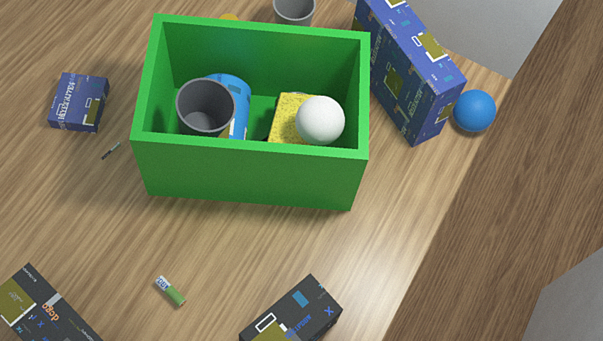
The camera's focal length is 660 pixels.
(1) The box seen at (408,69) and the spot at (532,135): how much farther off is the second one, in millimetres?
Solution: 942
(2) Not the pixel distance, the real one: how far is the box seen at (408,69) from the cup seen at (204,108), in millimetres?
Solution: 294
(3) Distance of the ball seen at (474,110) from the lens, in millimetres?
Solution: 1011
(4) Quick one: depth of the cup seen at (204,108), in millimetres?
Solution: 926
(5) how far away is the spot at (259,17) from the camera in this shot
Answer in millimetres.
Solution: 1136
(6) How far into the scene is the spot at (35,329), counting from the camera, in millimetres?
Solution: 814
